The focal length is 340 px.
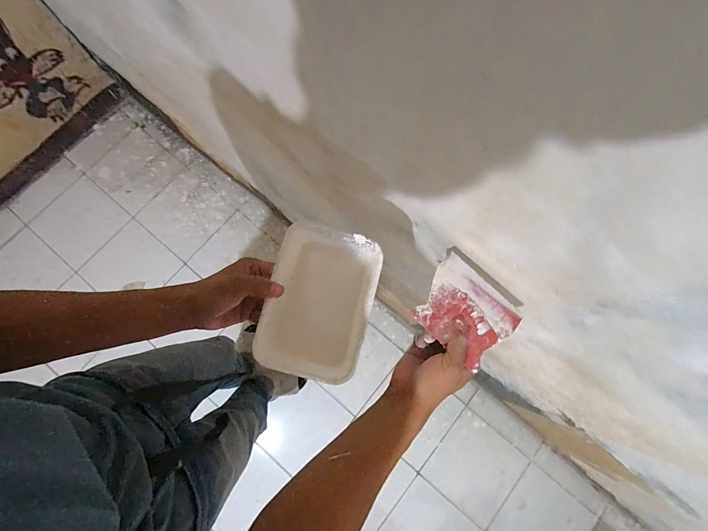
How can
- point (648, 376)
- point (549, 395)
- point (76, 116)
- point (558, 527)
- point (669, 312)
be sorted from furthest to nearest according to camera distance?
point (76, 116), point (558, 527), point (549, 395), point (648, 376), point (669, 312)

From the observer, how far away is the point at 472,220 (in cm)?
38.6

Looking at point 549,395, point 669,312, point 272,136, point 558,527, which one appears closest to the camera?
point 669,312

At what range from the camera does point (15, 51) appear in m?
1.052

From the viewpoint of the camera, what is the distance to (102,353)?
57.2 cm

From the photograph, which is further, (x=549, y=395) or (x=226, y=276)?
(x=549, y=395)

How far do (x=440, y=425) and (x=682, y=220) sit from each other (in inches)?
46.83

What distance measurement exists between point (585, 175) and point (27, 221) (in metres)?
1.782

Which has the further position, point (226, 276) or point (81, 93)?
point (81, 93)

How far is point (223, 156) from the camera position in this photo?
1163 millimetres

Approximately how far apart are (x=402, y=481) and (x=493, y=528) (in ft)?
1.140

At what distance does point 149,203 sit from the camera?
135.6 centimetres

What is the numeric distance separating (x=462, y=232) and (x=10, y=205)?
1.706m

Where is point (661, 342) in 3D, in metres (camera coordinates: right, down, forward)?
(0.303, 0.076, 0.331)

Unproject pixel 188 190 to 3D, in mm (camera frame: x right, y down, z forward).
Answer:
(-670, -306, 1366)

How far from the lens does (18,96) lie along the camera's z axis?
1142mm

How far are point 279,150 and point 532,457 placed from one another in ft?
4.336

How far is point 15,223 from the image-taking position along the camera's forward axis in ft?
4.250

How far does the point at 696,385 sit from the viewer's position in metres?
0.351

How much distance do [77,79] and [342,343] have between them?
1.522 m

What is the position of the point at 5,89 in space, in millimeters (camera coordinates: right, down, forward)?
(-1139, -573, 1101)

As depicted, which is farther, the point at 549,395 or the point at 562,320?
the point at 549,395

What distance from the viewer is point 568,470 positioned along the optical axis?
119.7cm
